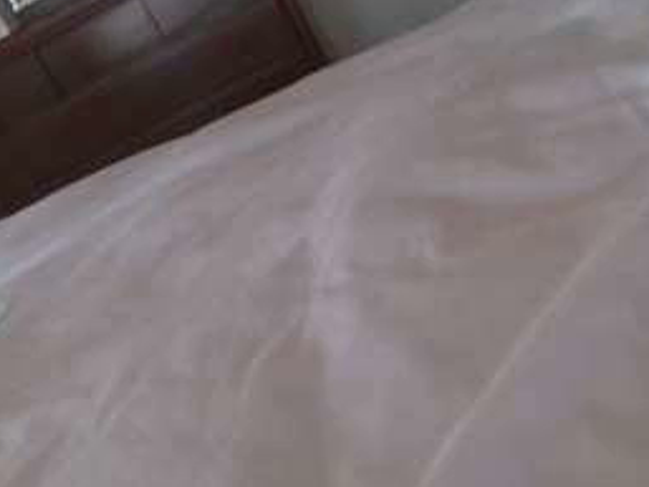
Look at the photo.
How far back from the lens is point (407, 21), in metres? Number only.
3.42
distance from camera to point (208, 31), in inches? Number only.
117
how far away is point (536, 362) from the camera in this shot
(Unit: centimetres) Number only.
48
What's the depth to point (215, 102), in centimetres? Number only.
303
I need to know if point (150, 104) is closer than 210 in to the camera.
Yes
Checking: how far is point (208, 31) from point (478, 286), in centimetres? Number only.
252
